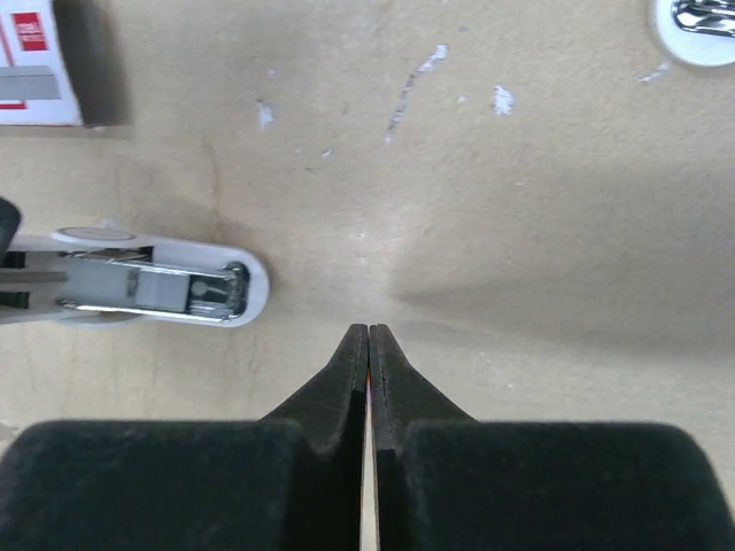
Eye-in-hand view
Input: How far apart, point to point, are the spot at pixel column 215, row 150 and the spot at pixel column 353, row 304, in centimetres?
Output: 6.8 cm.
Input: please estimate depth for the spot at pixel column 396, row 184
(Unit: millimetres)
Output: 152 mm.
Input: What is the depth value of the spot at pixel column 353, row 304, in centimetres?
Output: 17.2 cm.
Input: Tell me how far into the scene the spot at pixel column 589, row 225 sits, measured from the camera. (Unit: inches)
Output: 5.5 in.
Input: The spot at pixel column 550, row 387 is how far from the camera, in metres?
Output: 0.163 m.
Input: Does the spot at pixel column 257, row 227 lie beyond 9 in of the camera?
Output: No.
